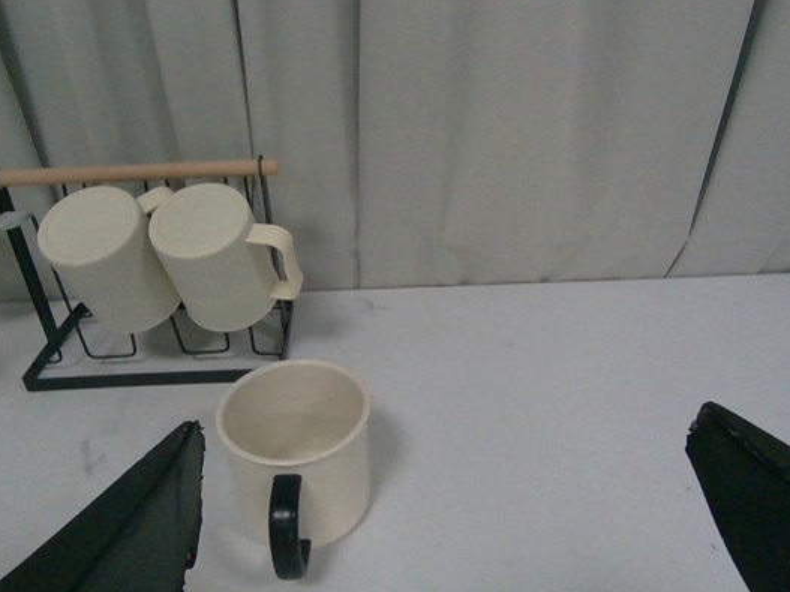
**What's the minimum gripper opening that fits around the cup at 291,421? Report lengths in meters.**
~0.080 meters.

